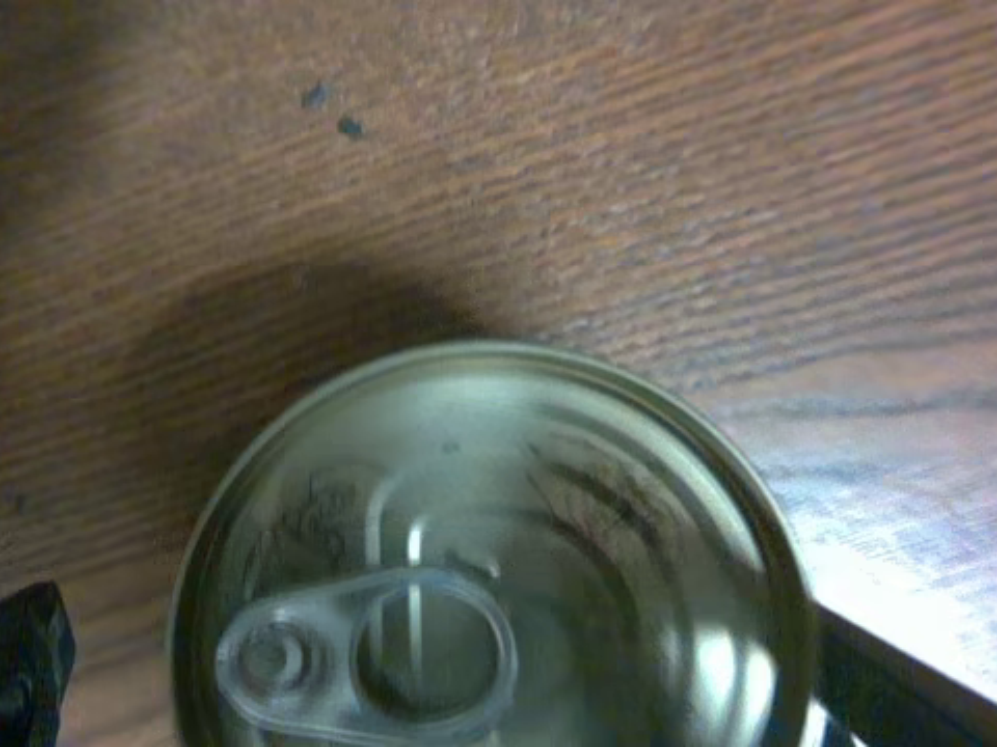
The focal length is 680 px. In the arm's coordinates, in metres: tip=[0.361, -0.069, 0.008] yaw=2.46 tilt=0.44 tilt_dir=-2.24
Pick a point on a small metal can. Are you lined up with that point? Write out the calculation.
Small metal can: pixel (493, 569)
Spot straight below the gripper: (409, 618)
Gap right in the image ≈ 0.010 m
Gap up in the image ≈ 0.010 m
Image right, in the arm's axes = (cos(yaw), sin(yaw)) = (cos(2.46), sin(2.46)) = (-0.777, 0.630)
Image up, in the arm's axes = (-sin(yaw), cos(yaw)) = (-0.630, -0.777)
Move = gap right × image right + gap up × image up = 0.010 × (-0.777, 0.630) + 0.010 × (-0.630, -0.777) = (-0.014, -0.001) m
Target = tip + move = (0.361, -0.069) + (-0.014, -0.001) = (0.347, -0.070) m
Length of the move = √((-0.014)² + (-0.001)²) = 0.014 m
Lined up (within 0.02 m)? 0.014 < 0.02, so yes
